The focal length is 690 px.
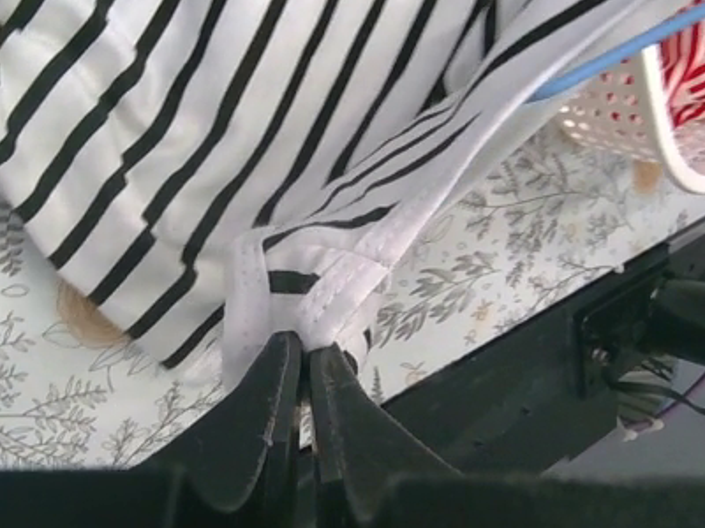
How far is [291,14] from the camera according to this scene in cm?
25.2

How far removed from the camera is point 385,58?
270 mm

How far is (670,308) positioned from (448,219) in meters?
0.232

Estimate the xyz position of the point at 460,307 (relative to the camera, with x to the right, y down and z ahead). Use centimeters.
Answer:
(6.4, 2.6, 41.5)

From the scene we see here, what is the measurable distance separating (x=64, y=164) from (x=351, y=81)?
0.113 m

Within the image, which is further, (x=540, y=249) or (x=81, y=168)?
(x=540, y=249)

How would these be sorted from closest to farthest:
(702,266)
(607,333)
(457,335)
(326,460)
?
(326,460) < (457,335) < (607,333) < (702,266)

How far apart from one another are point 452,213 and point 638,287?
21.4 centimetres

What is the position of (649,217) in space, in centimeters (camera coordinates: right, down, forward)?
(22.4, -3.5, 53.5)

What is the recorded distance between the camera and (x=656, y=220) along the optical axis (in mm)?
542

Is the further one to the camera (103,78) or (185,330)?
(185,330)

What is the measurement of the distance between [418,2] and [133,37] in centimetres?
10.6

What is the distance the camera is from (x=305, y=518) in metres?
0.101

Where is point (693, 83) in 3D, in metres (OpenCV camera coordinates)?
(0.203, -0.108, 0.423)

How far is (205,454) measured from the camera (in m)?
0.081

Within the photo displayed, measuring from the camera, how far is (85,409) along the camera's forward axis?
0.911 feet

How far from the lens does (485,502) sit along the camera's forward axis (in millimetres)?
33

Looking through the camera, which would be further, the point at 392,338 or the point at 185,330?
the point at 392,338

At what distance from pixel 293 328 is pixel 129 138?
137 mm

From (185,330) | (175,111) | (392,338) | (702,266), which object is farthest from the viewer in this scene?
(702,266)

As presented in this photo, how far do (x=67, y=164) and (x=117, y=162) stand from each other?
1.7 cm

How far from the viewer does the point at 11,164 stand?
8.67 inches

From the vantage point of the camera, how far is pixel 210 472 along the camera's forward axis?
0.075 m
